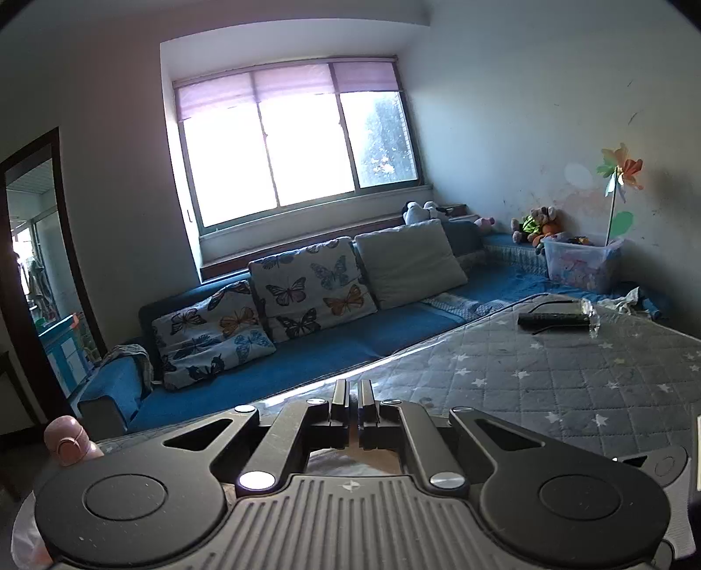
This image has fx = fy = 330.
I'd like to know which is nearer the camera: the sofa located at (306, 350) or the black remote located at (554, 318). Pretty sure it's the black remote.
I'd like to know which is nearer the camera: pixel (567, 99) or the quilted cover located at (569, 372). Pretty sure it's the quilted cover located at (569, 372).
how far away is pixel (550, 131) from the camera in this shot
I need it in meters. It's about 1.452m away.
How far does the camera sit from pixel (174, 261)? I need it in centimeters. About 174.4cm from the camera.
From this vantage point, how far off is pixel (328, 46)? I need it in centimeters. 213.7cm.
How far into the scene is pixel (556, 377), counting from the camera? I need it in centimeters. That's 43.9cm.
